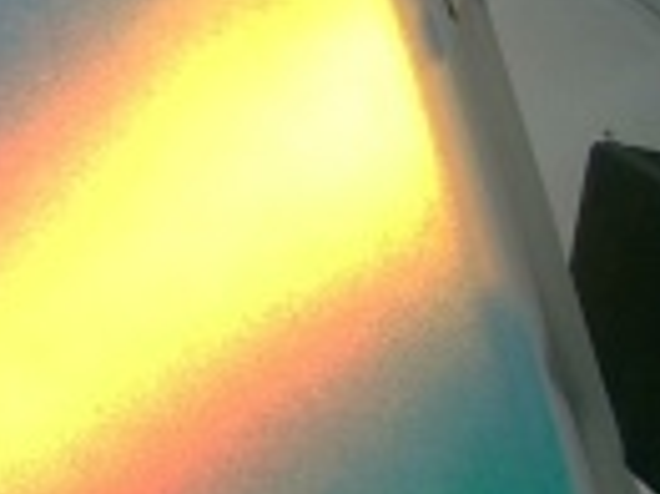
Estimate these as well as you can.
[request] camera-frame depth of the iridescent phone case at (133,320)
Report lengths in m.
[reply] approx. 0.089 metres
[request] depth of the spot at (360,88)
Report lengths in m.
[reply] approx. 0.099 metres
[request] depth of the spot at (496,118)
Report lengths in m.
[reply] approx. 0.101 metres
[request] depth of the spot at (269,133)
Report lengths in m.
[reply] approx. 0.096 metres
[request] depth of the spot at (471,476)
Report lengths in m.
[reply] approx. 0.091 metres
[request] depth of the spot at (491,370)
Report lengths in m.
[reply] approx. 0.094 metres
